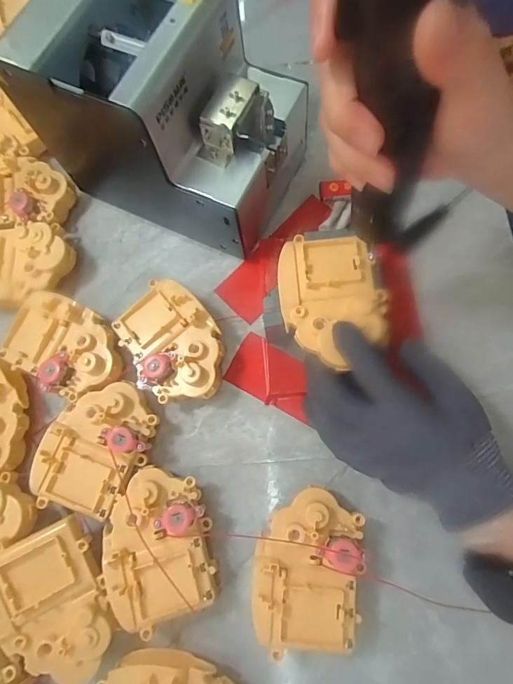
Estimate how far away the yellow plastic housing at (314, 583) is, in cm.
28.1
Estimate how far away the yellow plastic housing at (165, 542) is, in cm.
29.5
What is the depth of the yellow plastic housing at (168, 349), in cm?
33.2
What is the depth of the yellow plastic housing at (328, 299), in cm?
29.4
